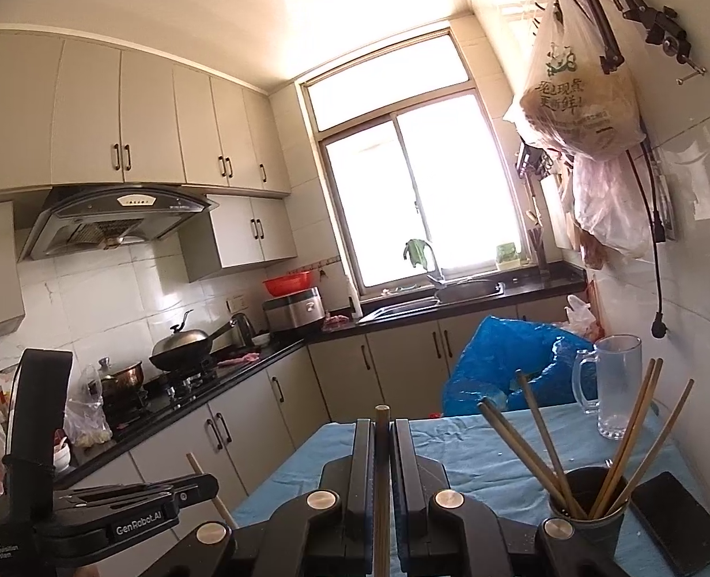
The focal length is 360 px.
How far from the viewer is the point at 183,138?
61.54 inches

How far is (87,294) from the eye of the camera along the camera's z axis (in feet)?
4.28

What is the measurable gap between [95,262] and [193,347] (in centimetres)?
68.4

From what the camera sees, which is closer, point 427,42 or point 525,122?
point 525,122

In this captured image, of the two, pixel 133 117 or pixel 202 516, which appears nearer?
pixel 202 516

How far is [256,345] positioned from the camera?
1.96m

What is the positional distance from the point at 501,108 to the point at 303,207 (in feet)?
4.78

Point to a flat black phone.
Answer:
(679, 524)

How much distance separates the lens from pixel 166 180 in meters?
1.43

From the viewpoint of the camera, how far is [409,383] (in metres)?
1.68

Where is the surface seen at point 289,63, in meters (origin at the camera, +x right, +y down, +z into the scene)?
(-0.471, -1.593, 2.087)

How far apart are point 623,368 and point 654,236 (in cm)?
30.7

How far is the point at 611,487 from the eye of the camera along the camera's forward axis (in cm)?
22.4

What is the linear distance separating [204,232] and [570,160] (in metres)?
1.72

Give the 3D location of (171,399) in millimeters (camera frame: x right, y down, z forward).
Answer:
(-721, 404, 1195)

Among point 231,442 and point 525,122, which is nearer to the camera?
point 525,122

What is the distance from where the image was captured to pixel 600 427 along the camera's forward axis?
0.44 meters

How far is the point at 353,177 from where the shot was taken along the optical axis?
2.35m
